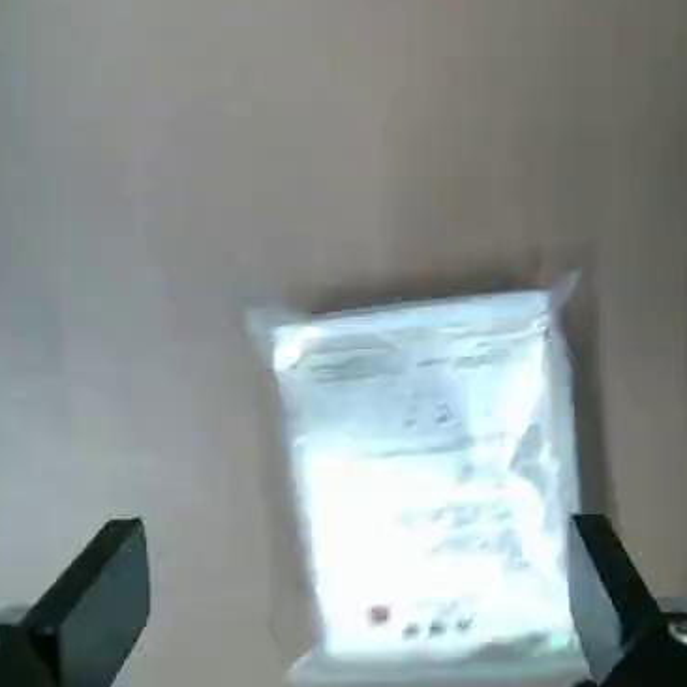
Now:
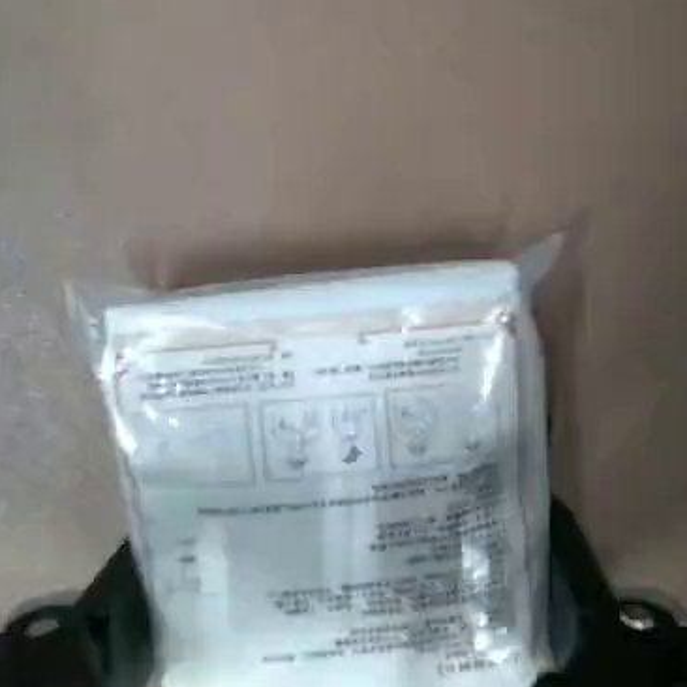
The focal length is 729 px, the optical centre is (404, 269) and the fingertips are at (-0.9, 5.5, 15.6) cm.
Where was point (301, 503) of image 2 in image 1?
[411, 449]
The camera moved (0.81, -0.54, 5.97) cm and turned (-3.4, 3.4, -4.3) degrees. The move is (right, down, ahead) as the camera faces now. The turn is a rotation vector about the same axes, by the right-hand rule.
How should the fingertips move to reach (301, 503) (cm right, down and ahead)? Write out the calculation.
Same point in image 1: (411, 449)
Lens distortion: small
With the camera's turn undone = (411, 449) rotated by (3.4, -3.4, 4.3) degrees = (356, 402)
Disparity in y = 402 − 503 = -101 px
Pixels from centre = 402 − 269 = 133 px
Depth = (focal length × move down − pixels from centre × move ahead) / disparity = (729 × (-0.54) − 133 × 5.97) / (-101) = (-393.66 − 794.01) / (-101) = -1187.67 / (-101) = 11.8 cm
Right of the camera = (x − centre x) × depth / focal length = (301 − 404) × 11.8 / 729 = -1.7 cm
Down from the camera = (y − centre y) × depth / focal length = (503 − 269) × 11.8 / 729 = 3.8 cm
From the fingertips = (right, down, depth) − fingertips = (-1.7, 3.8, 11.8) − (-0.9, 5.5, 15.6) = (-0.8, -1.7, -3.8) cm
Between the fingers? no
